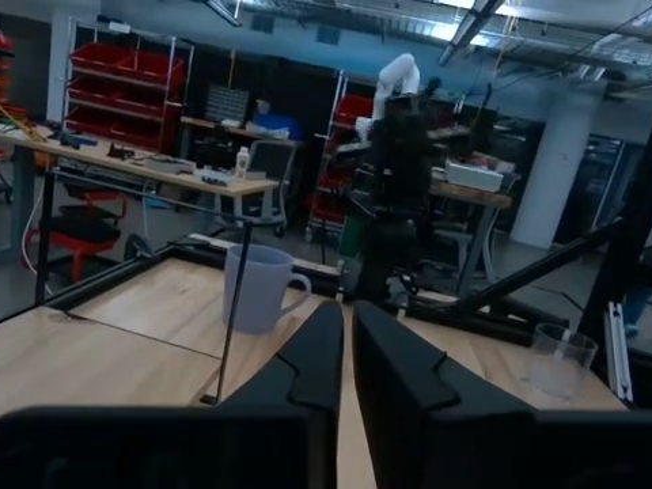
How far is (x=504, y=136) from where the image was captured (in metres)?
4.68

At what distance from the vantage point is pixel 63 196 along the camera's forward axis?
11.422 ft

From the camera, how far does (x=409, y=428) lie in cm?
6.5

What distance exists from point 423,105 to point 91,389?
1.737 feet

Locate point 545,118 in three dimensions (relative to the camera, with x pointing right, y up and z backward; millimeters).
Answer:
(2276, 1306, -4630)

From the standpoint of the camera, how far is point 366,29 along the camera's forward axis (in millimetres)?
4693

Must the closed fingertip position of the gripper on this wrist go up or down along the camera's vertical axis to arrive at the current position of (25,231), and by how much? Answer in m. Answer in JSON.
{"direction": "up", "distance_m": 0.103}

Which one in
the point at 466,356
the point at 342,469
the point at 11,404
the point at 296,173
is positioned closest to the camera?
the point at 11,404

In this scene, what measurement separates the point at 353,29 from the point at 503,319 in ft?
15.11

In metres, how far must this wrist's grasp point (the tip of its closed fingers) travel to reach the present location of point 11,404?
0.29

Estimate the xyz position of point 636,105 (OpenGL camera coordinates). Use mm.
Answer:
(3159, 1419, -4553)

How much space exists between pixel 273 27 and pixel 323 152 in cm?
157.7

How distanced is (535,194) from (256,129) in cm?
299.7

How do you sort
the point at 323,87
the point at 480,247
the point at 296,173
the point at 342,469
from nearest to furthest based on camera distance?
the point at 342,469
the point at 480,247
the point at 296,173
the point at 323,87

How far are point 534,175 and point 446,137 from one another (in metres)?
4.66

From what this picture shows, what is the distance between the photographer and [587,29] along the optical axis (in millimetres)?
3842

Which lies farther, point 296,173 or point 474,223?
point 296,173

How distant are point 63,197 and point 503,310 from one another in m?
3.66

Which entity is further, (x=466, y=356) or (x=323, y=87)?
(x=323, y=87)

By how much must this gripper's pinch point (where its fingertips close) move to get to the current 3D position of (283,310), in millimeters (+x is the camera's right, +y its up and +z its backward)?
(-65, -69, -486)

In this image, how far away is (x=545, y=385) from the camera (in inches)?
23.45

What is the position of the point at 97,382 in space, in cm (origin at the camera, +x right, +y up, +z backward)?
(-17.6, -10.6, -32.9)

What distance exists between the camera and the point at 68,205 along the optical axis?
3.37m

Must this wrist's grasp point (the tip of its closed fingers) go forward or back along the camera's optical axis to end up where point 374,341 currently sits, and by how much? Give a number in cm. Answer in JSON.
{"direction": "back", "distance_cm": 2.7}

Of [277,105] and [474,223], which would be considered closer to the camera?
[474,223]

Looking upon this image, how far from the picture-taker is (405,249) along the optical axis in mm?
736

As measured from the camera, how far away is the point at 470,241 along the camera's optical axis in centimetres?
258.9
